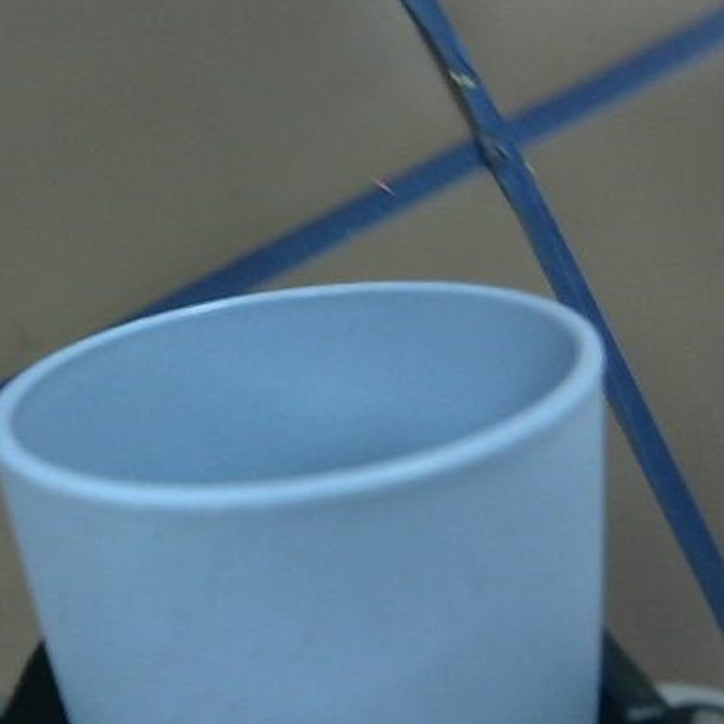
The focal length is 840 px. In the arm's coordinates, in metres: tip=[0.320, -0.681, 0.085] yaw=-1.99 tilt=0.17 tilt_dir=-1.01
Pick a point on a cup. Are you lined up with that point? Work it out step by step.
Cup: at (307, 513)
Going straight down, the gripper lands at: (269, 535)
Gap right in the image: about -0.007 m, after correcting for the viewing angle (in raw pixels, the point is right of the landing spot)
Gap up in the image: about 0.029 m
Image right, in the arm's axes = (cos(yaw), sin(yaw)) = (cos(-1.99), sin(-1.99)) = (-0.407, -0.913)
Image up, in the arm's axes = (-sin(yaw), cos(yaw)) = (0.913, -0.407)
Move = gap right * image right + gap up * image up = -0.007 * (-0.407, -0.913) + 0.029 * (0.913, -0.407) = (0.029, -0.005) m
Target = tip + move = (0.320, -0.681) + (0.029, -0.005) = (0.349, -0.686) m
Distance to move = sqrt(0.029^2 + (-0.005)^2) = 0.029 m
Lined up (within 0.02 m)? 0.029 >= 0.02, so no
